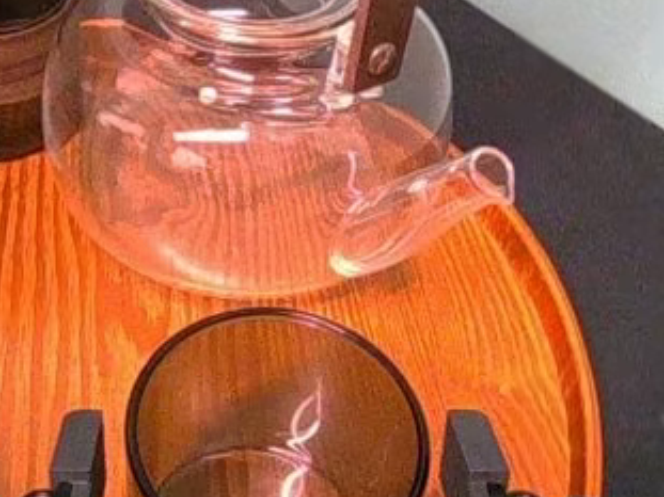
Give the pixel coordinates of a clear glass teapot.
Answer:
(242, 126)

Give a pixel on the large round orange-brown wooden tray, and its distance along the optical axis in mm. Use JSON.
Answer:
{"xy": [532, 363], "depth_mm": 284}

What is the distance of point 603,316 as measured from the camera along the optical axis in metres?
0.31

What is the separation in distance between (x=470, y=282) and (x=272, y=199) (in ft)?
0.30

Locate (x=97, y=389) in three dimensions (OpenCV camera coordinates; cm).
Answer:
(-7.2, 4.3, 25.5)

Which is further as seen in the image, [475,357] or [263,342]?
[475,357]

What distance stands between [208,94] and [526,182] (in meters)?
0.16

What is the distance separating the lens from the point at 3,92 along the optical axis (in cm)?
29.7

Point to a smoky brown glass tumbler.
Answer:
(280, 397)

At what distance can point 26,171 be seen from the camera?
0.32 meters

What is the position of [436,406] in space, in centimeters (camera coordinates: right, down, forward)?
(3.2, 4.8, 26.8)

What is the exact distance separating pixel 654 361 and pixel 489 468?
0.15 m

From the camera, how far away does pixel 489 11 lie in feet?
1.53

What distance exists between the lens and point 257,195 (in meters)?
0.25

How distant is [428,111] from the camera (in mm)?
264

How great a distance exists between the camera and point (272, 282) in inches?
10.52

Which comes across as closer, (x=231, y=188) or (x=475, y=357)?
(x=231, y=188)

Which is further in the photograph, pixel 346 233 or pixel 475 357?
pixel 475 357

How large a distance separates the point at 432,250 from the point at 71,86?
0.14m

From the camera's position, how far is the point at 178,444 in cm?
21.1
